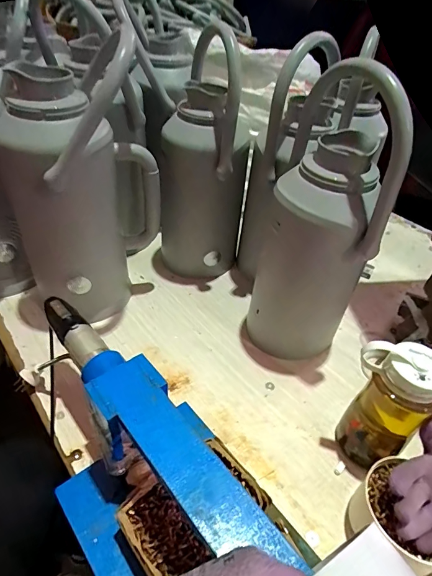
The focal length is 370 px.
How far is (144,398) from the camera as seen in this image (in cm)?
37.7

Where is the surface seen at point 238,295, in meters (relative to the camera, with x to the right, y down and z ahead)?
(0.046, 0.014, 0.751)

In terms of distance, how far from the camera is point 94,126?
444 mm

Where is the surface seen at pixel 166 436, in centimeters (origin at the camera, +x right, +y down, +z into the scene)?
(-5.0, 15.1, 37.6)

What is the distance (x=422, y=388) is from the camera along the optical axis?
1.324 feet

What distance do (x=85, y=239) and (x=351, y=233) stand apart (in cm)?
41.7

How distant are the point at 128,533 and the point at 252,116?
0.828 meters

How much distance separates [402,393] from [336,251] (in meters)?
0.191

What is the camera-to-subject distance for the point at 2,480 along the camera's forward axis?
452mm

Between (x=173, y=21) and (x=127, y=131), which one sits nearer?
(x=127, y=131)

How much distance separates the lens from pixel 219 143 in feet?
1.936

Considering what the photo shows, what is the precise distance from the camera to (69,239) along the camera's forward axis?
2.006 ft

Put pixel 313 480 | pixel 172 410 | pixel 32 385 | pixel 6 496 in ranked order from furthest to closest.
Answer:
pixel 32 385, pixel 313 480, pixel 6 496, pixel 172 410

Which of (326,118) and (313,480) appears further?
(326,118)

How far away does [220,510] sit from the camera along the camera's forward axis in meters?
0.357

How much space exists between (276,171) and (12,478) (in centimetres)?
56.0

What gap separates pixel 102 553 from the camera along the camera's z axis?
40.6 centimetres

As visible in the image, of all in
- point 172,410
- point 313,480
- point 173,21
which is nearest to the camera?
point 172,410

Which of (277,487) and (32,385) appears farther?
(32,385)

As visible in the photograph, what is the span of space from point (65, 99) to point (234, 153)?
25.2 centimetres

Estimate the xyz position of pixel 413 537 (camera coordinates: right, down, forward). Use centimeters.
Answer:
(20.9, 26.4, 39.2)

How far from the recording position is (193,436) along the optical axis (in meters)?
0.392

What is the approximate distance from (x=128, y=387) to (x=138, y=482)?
0.410ft
